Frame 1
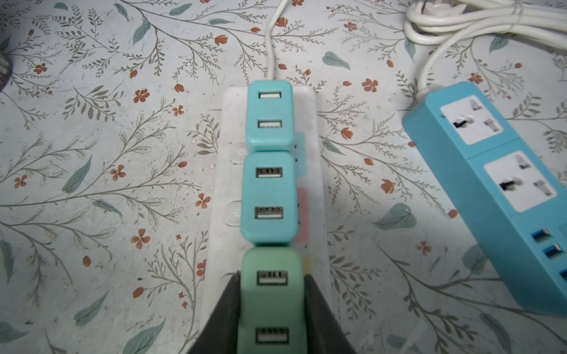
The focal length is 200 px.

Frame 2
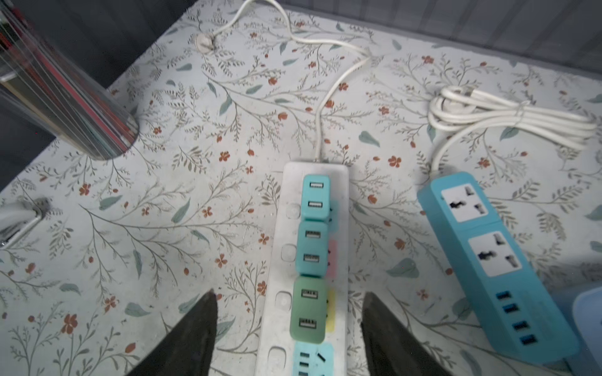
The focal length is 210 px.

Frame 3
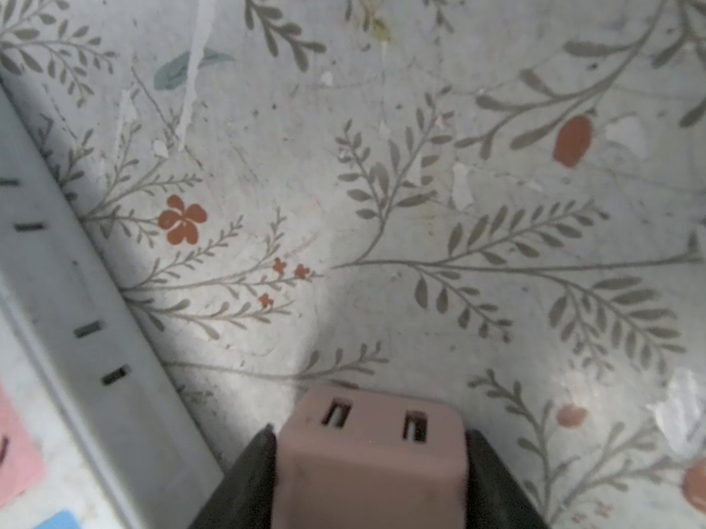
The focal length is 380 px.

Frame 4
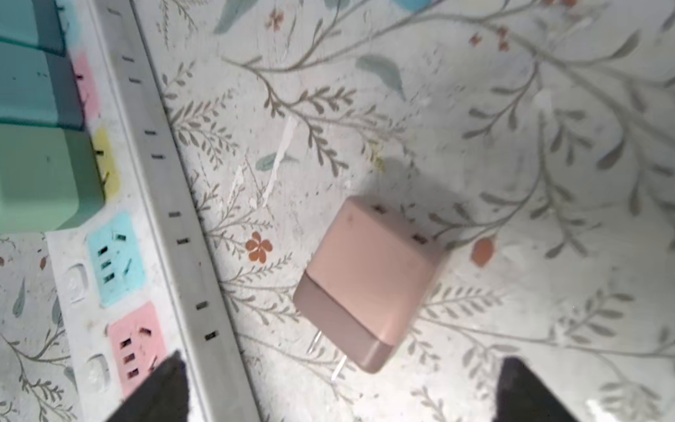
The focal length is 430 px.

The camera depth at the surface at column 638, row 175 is 0.139 m.
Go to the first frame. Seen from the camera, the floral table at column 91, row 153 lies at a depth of 0.186 m.
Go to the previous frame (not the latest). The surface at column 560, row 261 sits 0.087 m from the camera.
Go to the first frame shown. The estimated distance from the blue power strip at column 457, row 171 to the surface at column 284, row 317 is 0.164 m.
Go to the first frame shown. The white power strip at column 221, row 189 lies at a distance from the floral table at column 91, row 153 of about 0.143 m.
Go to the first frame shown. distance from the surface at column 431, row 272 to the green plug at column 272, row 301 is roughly 0.138 m
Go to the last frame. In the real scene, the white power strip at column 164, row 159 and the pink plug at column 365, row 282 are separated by 0.124 m, point to point.
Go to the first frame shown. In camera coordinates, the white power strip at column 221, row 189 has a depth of 0.140 m.
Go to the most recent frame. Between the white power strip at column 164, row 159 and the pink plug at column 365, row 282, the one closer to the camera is the pink plug.
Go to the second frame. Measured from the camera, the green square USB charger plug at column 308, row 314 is 0.155 m away.
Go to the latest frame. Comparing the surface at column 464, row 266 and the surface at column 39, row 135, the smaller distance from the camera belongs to the surface at column 464, row 266.
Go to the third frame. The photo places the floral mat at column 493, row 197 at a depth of 0.088 m.
